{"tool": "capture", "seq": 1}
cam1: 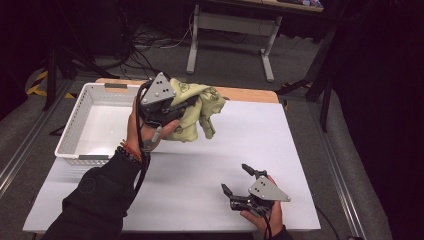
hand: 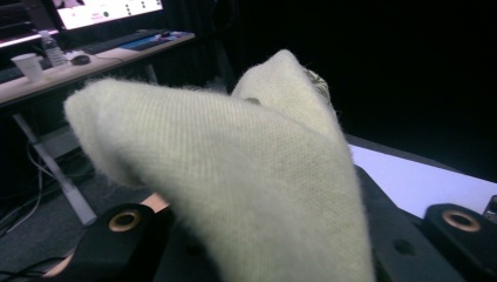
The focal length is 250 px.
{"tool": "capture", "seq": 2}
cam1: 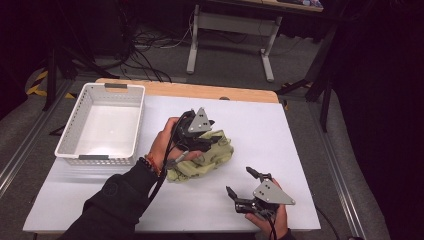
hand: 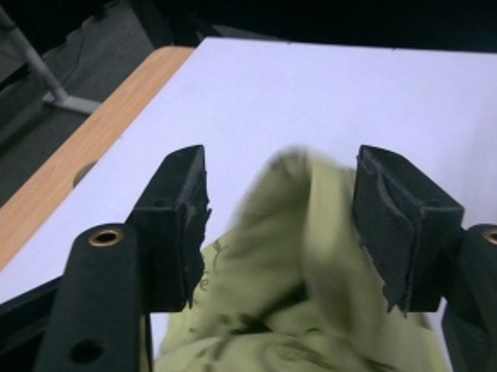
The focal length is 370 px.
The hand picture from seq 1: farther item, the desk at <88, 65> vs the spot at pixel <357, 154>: The desk at <88, 65>.
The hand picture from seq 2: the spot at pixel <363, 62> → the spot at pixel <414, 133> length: 5 inches.
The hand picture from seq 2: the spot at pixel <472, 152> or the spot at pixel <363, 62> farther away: The spot at pixel <363, 62>.
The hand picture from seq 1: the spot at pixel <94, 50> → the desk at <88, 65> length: 9 inches.
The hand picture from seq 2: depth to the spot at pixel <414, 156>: 12 inches.
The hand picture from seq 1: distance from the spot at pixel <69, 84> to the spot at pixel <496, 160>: 52 inches.
